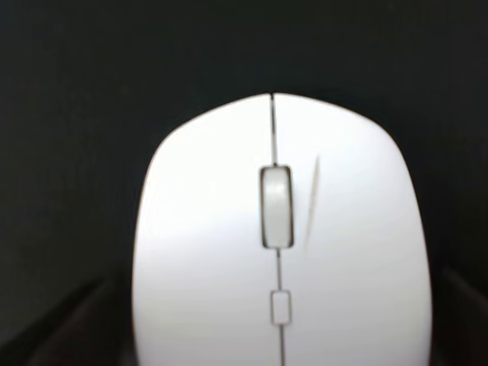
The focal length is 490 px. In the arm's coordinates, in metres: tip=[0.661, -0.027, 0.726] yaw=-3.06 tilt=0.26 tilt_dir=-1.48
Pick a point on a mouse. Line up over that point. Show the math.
Mouse: at (279, 233)
Where the gripper would land: (280, 299)
Error right in the image ≈ -0.001 m
Error up in the image ≈ 0.021 m
Image right, in the arm's axes = (cos(yaw), sin(yaw)) = (cos(-3.06), sin(-3.06)) = (-0.997, -0.082)
Image up, in the arm's axes = (-sin(yaw), cos(yaw)) = (0.082, -0.997)
Move = error right × image right + error up × image up = -0.001 × (-0.997, -0.082) + 0.021 × (0.082, -0.997) = (0.003, -0.021) m
New position = tip + move = (0.661, -0.027) + (0.003, -0.021) = (0.664, -0.048) m
Length of the move = √(0.003² + (-0.021)²) = 0.021 m
Lined up before the move (within 0.02 m)? 0.021 ≥ 0.02, so no
